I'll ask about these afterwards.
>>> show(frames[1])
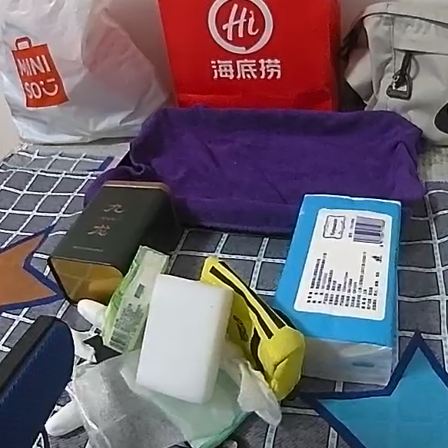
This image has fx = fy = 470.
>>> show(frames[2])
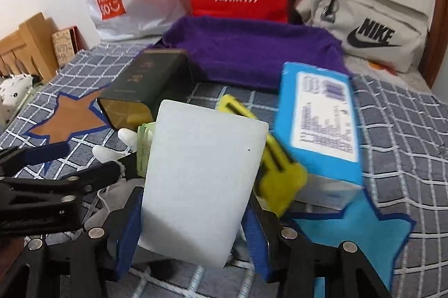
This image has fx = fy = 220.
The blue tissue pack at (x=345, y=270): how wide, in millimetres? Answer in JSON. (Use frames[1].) {"value_mm": 88}
